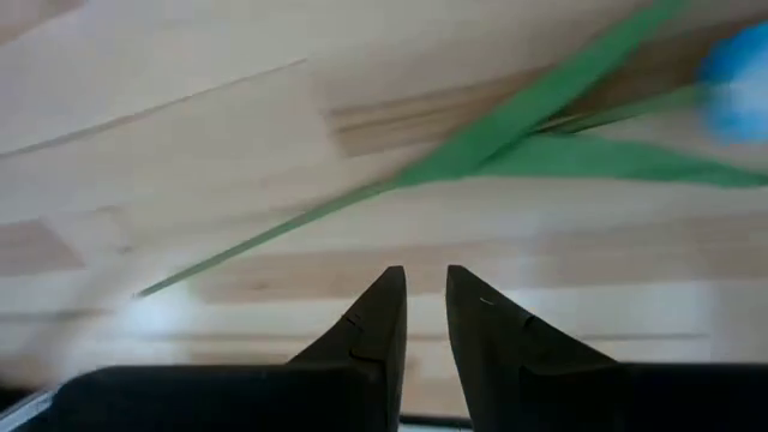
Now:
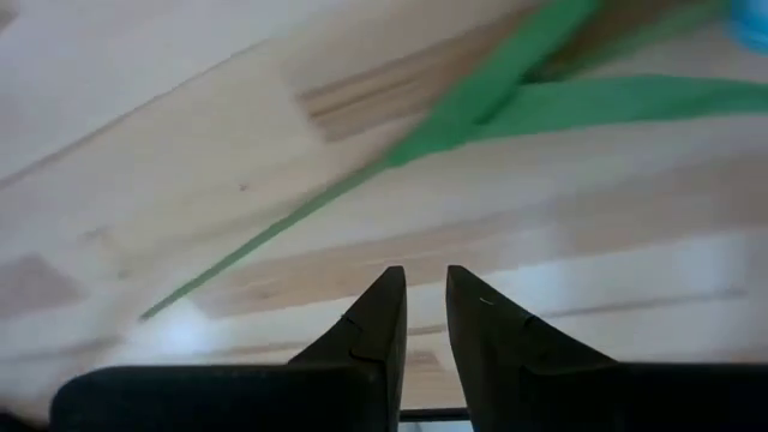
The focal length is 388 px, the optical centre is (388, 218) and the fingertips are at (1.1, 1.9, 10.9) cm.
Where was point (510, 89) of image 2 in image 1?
[519, 135]
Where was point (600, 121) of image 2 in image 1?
[596, 174]
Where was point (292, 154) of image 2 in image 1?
[310, 162]
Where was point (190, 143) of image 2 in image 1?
[214, 140]
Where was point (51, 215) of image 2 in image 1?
[64, 186]
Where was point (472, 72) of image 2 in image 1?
[487, 115]
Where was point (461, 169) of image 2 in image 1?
[466, 196]
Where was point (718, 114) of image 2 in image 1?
[697, 182]
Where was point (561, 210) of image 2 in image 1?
[551, 244]
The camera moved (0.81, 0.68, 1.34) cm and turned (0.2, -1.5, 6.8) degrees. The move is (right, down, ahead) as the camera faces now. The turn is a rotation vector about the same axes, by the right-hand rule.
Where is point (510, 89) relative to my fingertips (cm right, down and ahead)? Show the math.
In image 1: (519, 135)
Lens distortion: small
Without the rotation = (519, 135) rotated by (-0.2, 1.5, -6.8) degrees = (519, 120)
Disparity in y = 120 - 89 = 31 px
Pixels from centre = 120 - 218 = -98 px
Depth = (focal length × move down - pixels from centre × move ahead) / disparity = (388 × 0.68 - (-98) × 1.34) / 31 = (263.84 - (-131.32)) / 31 = 395.16 / 31 = 12.7 cm
Right of the camera = (x - centre x) × depth / focal length = (510 - 388) × 12.7 / 388 = 4.0 cm
Down from the camera = (y - centre y) × depth / focal length = (89 - 218) × 12.7 / 388 = -4.2 cm
Offset = (right, down, depth) - fingertips = (4.0, -4.2, 12.7) - (1.1, 1.9, 10.9) = (2.9, -6.1, 1.8) cm
Is that point where the fingertips would close? no
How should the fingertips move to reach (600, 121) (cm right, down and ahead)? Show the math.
In image 1: (596, 174)
Lens distortion: small
Without the rotation = (596, 174) rotated by (-0.2, 1.5, -6.8) degrees = (602, 149)
Disparity in y = 149 - 121 = 28 px
Pixels from centre = 149 - 218 = -69 px
Depth = (focal length × move down - pixels from centre × move ahead) / disparity = (388 × 0.68 - (-69) × 1.34) / 28 = (263.84 - (-92.46)) / 28 = 356.3 / 28 = 12.7 cm
Right of the camera = (x - centre x) × depth / focal length = (600 - 388) × 12.7 / 388 = 6.9 cm
Down from the camera = (y - centre y) × depth / focal length = (121 - 218) × 12.7 / 388 = -3.2 cm
Offset = (right, down, depth) - fingertips = (6.9, -3.2, 12.7) - (1.1, 1.9, 10.9) = (5.8, -5.1, 1.8) cm
Is that point where the fingertips would close? no
